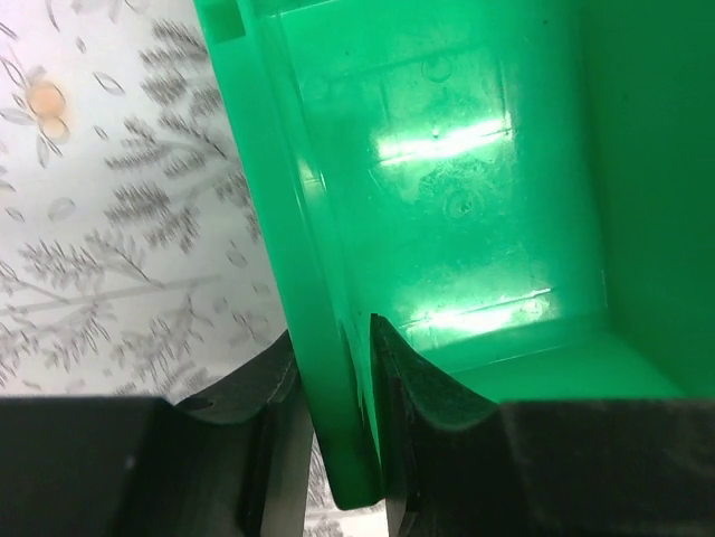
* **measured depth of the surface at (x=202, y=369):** 18.5 cm
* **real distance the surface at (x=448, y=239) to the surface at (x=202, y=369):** 11.5 cm
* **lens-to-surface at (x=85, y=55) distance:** 15.3 cm
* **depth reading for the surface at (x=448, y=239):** 17.0 cm
